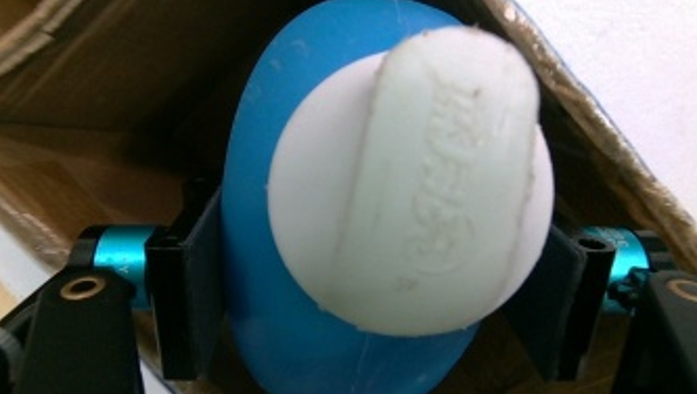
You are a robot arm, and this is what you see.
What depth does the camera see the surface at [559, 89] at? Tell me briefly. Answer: In this image, the depth of the surface at [559, 89] is roughly 8.3 cm.
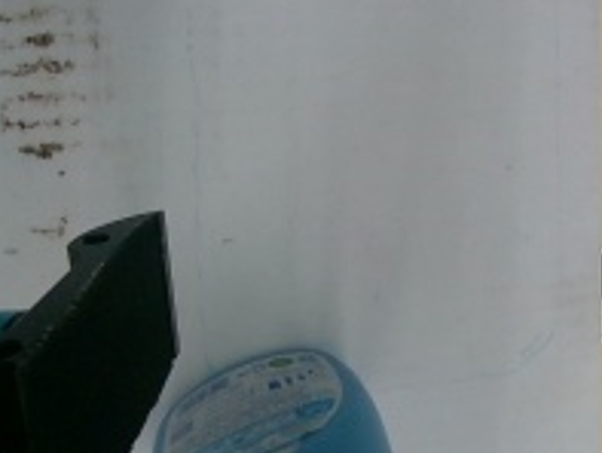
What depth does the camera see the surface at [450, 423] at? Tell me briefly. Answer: In this image, the depth of the surface at [450, 423] is roughly 33.2 cm.
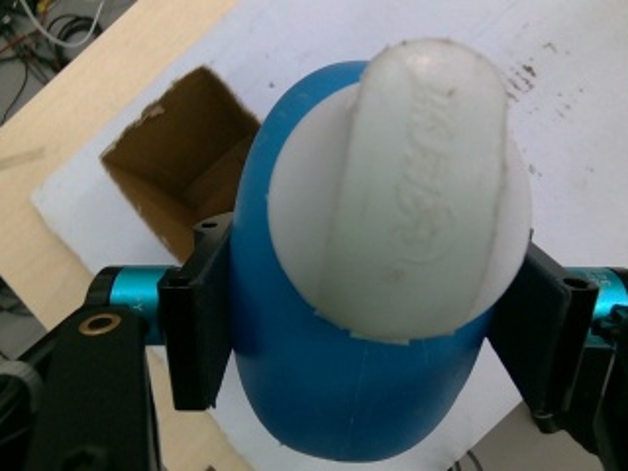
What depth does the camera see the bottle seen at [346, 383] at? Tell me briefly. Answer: In this image, the depth of the bottle seen at [346, 383] is roughly 8.2 cm.
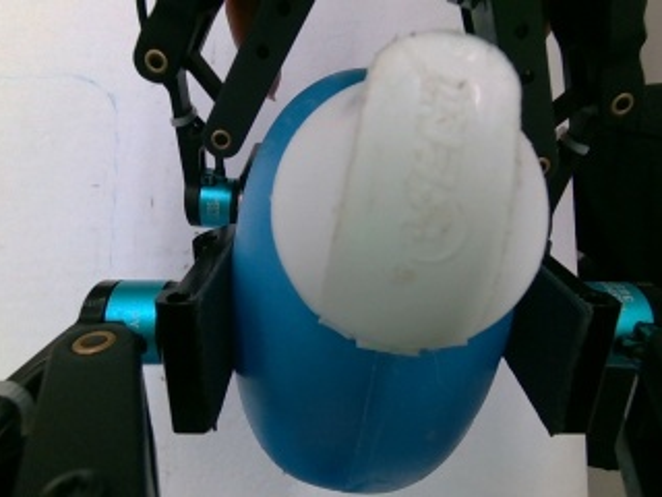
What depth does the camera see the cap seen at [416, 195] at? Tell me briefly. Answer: In this image, the depth of the cap seen at [416, 195] is roughly 6.0 cm.
